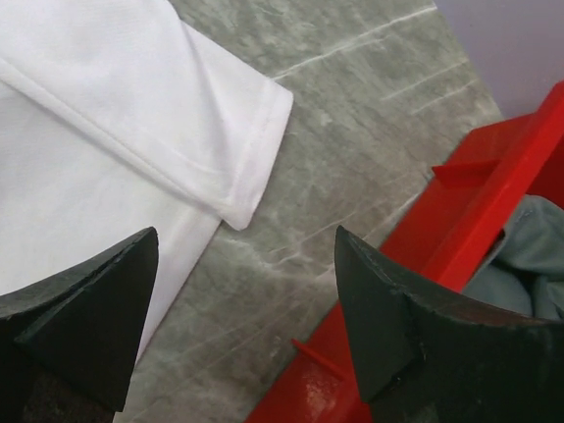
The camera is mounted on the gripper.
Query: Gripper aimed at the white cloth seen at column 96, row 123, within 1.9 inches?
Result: No
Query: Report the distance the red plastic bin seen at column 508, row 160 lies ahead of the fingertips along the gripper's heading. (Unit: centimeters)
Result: ~5.7 centimeters
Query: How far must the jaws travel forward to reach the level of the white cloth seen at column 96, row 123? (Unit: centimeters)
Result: ~5.7 centimeters
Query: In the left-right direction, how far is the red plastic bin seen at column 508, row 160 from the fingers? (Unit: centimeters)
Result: Right: 13.4 centimeters
